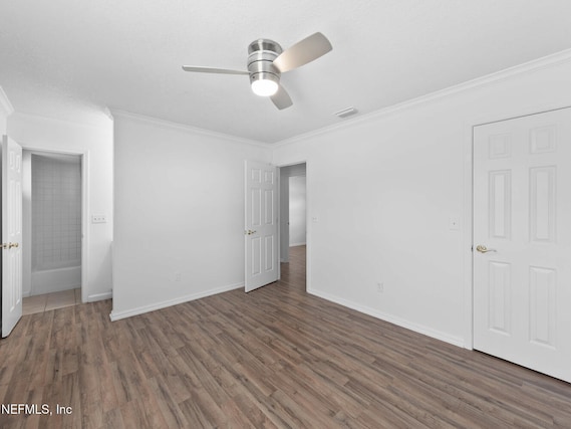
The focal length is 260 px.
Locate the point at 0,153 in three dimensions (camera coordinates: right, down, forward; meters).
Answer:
(-3.19, -0.68, 2.79)

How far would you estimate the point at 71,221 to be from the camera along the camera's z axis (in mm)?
4742

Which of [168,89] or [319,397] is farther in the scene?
[168,89]

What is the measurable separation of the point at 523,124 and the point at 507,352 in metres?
1.96

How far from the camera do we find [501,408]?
1.74 meters

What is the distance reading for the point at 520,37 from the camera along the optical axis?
1.78 m

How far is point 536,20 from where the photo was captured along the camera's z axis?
5.30 feet

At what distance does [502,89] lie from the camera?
226 cm

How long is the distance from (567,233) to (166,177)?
162 inches

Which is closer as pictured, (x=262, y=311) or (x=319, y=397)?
(x=319, y=397)

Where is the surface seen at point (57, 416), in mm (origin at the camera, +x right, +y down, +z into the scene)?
(-1460, 1291, 1604)

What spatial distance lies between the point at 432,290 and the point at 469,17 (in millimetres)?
2337

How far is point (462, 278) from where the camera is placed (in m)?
2.51

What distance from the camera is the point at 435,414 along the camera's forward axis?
1685 millimetres

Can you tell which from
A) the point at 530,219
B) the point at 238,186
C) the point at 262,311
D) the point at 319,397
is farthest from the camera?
the point at 238,186

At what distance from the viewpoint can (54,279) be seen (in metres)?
4.08

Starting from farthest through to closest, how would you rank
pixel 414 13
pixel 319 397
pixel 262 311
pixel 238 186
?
pixel 238 186
pixel 262 311
pixel 319 397
pixel 414 13

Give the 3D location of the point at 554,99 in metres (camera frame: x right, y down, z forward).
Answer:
(2.09, -0.89, 2.03)

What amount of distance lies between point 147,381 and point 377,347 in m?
2.03

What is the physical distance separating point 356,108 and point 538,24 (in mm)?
1551

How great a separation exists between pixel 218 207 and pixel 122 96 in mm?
1891

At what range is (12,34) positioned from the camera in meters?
1.68

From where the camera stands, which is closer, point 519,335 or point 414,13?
point 414,13
